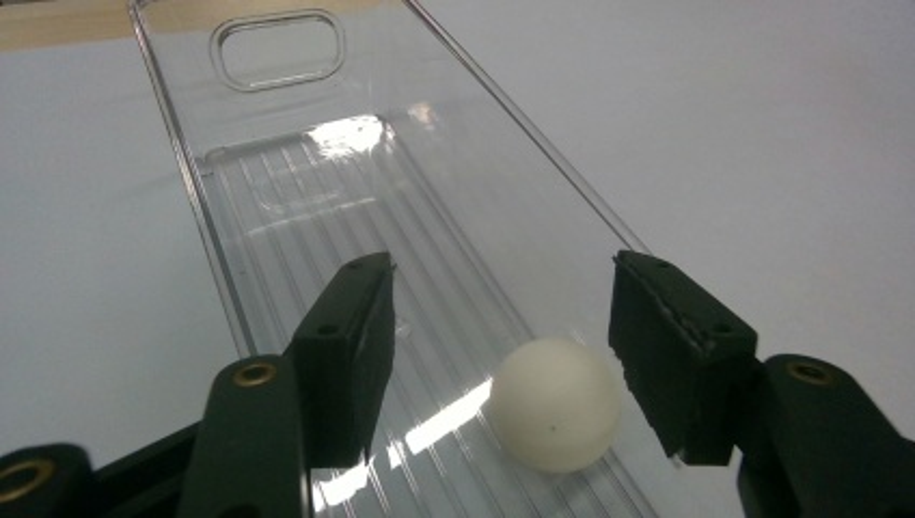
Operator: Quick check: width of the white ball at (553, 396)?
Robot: 4 cm
